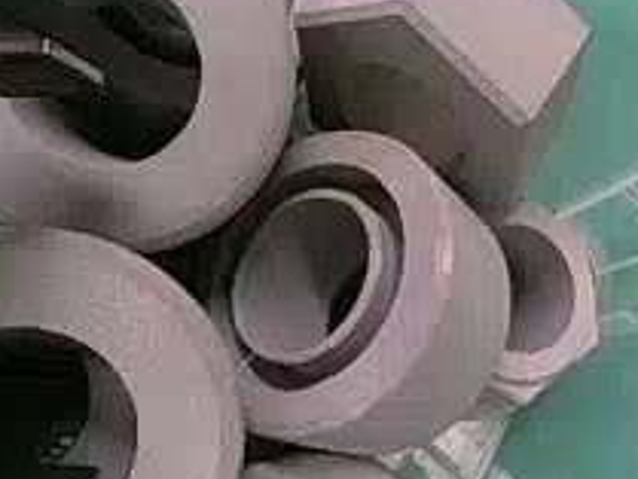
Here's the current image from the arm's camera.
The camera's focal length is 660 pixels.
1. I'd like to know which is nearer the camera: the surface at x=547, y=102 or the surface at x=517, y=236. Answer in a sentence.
The surface at x=547, y=102 sits closer.
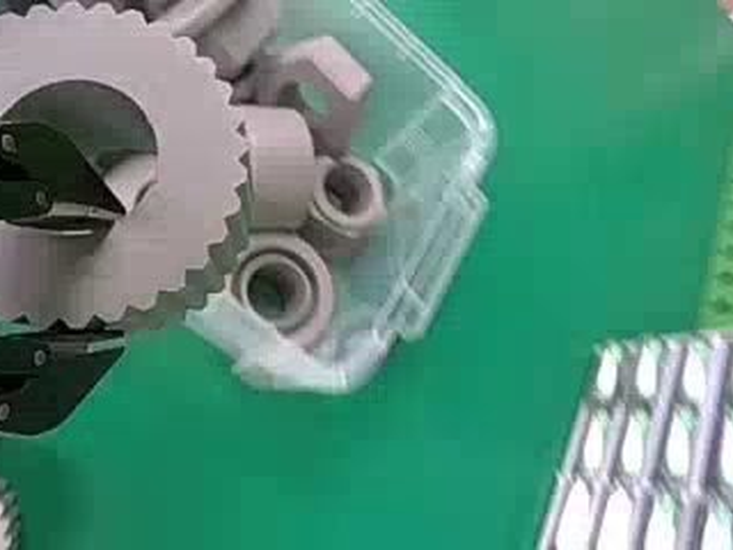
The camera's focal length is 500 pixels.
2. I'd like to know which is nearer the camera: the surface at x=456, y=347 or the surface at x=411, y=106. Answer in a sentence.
The surface at x=411, y=106 sits closer.
